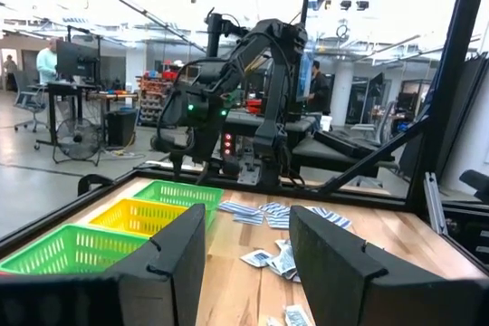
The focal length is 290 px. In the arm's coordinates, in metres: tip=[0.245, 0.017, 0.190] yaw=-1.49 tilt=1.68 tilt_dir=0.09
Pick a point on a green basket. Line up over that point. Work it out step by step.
Green basket: pixel (79, 249)
Where the gripper would land: below the picture
Gap right in the picture ~ -0.187 m
Gap up in the picture ~ 0.246 m
Picture right, in the arm's axes = (cos(yaw), sin(yaw)) = (cos(-1.49), sin(-1.49)) = (0.081, -0.997)
Picture up, in the arm's axes = (-sin(yaw), cos(yaw)) = (0.997, 0.081)
Move = gap right * picture right + gap up * picture up = -0.187 * (0.081, -0.997) + 0.246 * (0.997, 0.081) = (0.230, 0.206) m
Goal = tip + move = (0.245, 0.017) + (0.230, 0.206) = (0.475, 0.223) m
Distance to move = sqrt(0.230**2 + 0.206**2) = 0.309 m
Lined up before moving (within 0.02 m)? 0.309 >= 0.02, so no
